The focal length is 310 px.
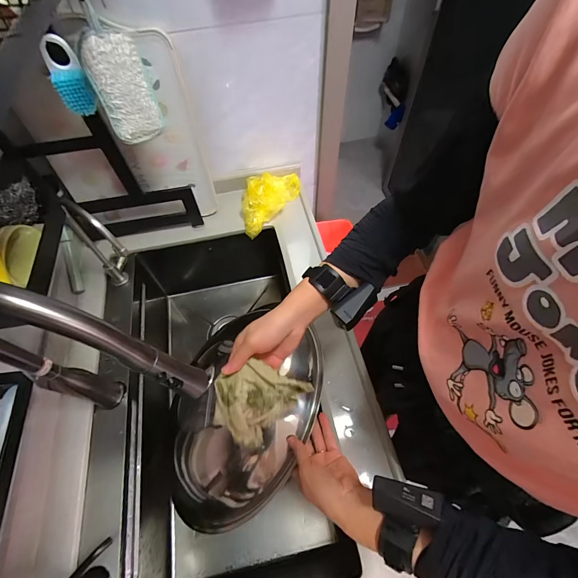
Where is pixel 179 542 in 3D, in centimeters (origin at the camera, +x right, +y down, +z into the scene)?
(-25.6, 59.4, 73.1)

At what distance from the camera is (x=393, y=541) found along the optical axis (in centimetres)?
33.5

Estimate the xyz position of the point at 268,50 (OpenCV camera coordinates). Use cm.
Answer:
(-4.0, -47.0, 61.6)

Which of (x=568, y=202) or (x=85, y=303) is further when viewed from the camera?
(x=85, y=303)

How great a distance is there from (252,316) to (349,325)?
0.381 meters

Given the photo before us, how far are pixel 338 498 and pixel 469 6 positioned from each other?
1714mm

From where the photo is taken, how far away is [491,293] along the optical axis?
0.888 ft

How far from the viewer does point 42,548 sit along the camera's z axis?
0.464m

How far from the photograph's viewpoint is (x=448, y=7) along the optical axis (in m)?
1.184

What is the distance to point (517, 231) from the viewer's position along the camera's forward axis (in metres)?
0.238

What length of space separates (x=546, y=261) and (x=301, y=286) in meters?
0.274

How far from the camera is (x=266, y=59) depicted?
629 mm

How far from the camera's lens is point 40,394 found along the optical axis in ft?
1.790

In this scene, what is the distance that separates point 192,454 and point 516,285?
551 mm

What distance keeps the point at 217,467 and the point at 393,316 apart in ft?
1.300

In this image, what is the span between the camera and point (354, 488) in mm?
392

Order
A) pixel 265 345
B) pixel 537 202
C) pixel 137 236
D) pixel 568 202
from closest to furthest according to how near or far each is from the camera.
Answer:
pixel 568 202
pixel 537 202
pixel 265 345
pixel 137 236

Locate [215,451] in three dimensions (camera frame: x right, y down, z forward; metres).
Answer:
(-0.128, 0.285, 0.549)

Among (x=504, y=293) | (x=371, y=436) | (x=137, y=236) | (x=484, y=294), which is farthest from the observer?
(x=137, y=236)

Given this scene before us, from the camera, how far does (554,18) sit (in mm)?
193

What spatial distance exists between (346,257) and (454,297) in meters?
0.146

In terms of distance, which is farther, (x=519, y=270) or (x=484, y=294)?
(x=484, y=294)

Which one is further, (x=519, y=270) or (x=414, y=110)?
(x=414, y=110)
